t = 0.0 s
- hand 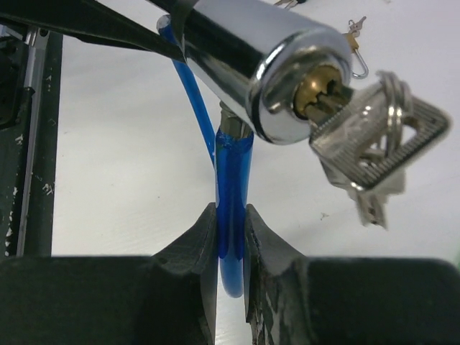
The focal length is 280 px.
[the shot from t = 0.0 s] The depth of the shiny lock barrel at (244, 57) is 2.4 inches.
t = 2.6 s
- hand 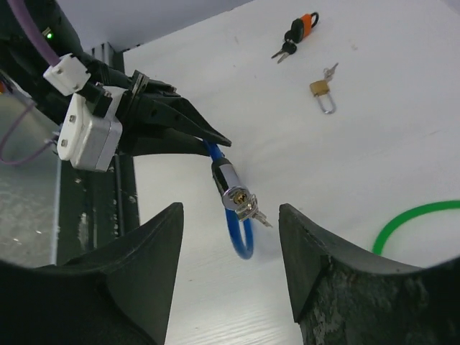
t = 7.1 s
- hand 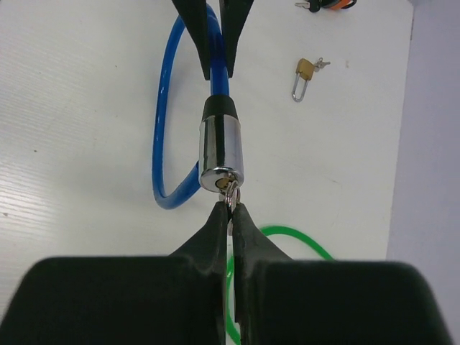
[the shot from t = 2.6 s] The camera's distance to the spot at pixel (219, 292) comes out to 16.1 inches.
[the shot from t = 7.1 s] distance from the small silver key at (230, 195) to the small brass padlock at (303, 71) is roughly 15.2 inches
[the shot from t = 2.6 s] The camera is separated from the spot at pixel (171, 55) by 27.0 inches.
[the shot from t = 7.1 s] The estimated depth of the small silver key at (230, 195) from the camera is 5.9 inches.
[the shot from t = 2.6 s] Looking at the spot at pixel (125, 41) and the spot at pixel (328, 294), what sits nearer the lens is the spot at pixel (328, 294).
